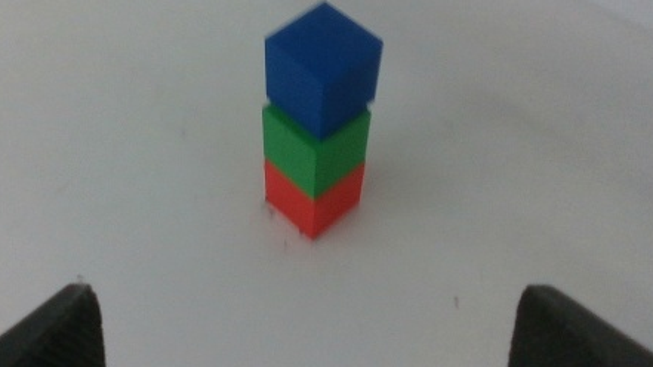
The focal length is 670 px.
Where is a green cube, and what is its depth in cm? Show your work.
Location: (314, 160)
Endpoints: (264, 150), (364, 155)
Size in pixels = √((364 − 264)² + (155 − 150)²) = 100 px
True size ≈ 6.5 cm
Depth = focal length × true size ÷ size in pixels = 670 × 6.5 ÷ 100 = 43.5 cm
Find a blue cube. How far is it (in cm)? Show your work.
Location: (323, 51)
Endpoints: (276, 33), (366, 102)
Size in pixels = √((366 − 276)² + (102 − 33)²) = 113 px
True size ≈ 6.8 cm
Depth = focal length × true size ÷ size in pixels = 670 × 6.8 ÷ 113 = 40.3 cm
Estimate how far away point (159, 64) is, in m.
0.576
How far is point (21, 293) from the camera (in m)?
0.454
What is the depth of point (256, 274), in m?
0.459
